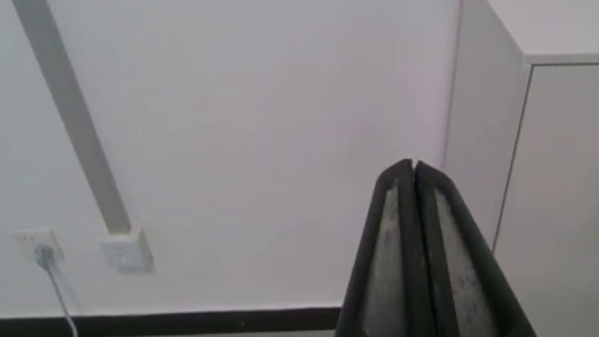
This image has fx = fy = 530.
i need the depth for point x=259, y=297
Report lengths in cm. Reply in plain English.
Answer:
Depth: 104.2 centimeters.
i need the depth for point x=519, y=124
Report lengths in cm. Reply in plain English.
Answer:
Depth: 46.5 centimeters.
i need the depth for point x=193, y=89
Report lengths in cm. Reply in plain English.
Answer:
Depth: 76.1 centimeters.
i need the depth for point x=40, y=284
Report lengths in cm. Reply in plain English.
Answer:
Depth: 103.3 centimeters.
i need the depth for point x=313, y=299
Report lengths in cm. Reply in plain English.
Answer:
Depth: 104.4 centimeters.
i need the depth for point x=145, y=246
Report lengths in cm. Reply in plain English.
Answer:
Depth: 94.8 centimeters.
